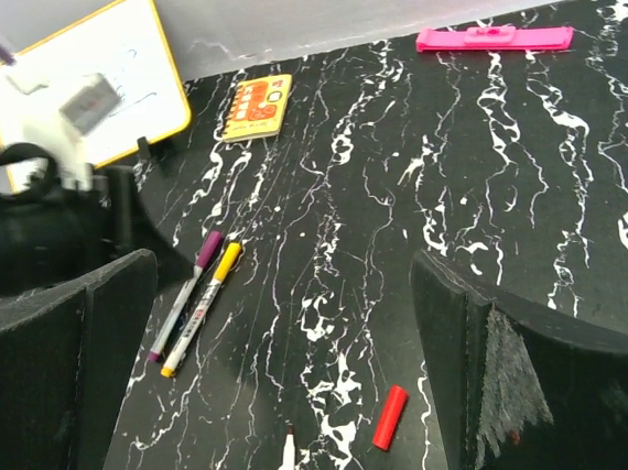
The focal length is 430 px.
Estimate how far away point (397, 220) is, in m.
0.400
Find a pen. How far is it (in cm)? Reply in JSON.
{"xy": [233, 250], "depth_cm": 44.1}
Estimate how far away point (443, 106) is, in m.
0.454
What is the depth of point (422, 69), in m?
0.497
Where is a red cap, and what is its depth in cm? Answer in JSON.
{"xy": [397, 393], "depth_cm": 30.6}
